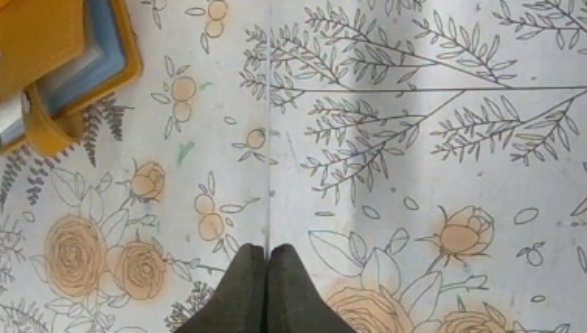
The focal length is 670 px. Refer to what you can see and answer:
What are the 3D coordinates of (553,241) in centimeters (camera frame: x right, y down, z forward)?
(8.5, 2.5, 22.2)

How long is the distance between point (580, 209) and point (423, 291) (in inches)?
2.35

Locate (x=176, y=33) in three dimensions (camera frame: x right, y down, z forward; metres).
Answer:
(-0.052, -0.058, 0.294)

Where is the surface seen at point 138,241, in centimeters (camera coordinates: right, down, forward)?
(-7.0, 3.4, 30.0)

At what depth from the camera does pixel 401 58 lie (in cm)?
24.8

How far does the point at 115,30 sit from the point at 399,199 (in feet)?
0.47

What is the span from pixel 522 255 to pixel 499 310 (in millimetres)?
20

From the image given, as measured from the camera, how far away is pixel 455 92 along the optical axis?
23.9 cm

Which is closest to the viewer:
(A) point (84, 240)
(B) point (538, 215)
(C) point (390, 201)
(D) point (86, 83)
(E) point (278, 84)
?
(B) point (538, 215)

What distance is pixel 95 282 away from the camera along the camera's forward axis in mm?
310

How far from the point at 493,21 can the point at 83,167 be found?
0.19m

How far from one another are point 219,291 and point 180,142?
0.608ft

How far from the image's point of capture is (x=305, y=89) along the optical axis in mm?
265

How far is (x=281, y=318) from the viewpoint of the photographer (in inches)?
3.88

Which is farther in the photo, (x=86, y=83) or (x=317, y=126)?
(x=86, y=83)

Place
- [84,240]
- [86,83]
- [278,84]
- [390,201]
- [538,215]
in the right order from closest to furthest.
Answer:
[538,215] → [390,201] → [278,84] → [86,83] → [84,240]

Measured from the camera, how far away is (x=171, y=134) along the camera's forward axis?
29.3cm

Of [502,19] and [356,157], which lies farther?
[356,157]

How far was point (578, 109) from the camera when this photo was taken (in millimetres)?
220

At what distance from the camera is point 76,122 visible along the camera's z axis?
1.048ft

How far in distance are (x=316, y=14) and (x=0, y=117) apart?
0.469 ft

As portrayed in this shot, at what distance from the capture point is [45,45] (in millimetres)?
280
